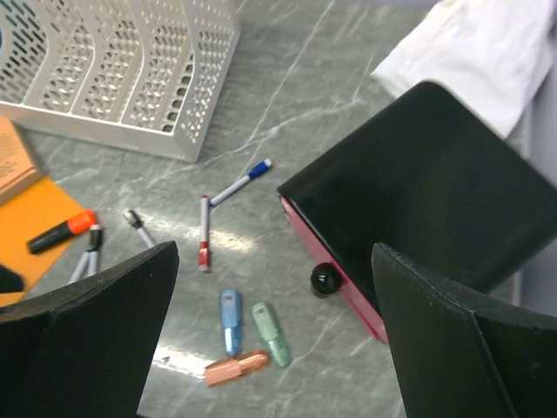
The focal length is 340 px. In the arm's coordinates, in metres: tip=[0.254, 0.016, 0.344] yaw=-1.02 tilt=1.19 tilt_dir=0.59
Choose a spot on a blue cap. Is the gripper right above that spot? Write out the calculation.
Blue cap: pixel (264, 165)
Where the gripper would land: (303, 295)
Gap right in the picture ≈ -0.056 m
Gap up in the picture ≈ 0.186 m
Picture right, in the arm's axes = (cos(yaw), sin(yaw)) = (cos(-1.02), sin(-1.02)) = (0.523, -0.852)
Picture up, in the arm's axes = (-sin(yaw), cos(yaw)) = (0.852, 0.523)
Move = gap right × picture right + gap up × picture up = -0.056 × (0.523, -0.852) + 0.186 × (0.852, 0.523) = (0.129, 0.145) m
Target = tip + move = (0.254, 0.016) + (0.129, 0.145) = (0.383, 0.161) m
Distance to move = √(0.129² + 0.145²) = 0.194 m
Lined up (within 0.02 m)? 0.194 ≥ 0.02, so no
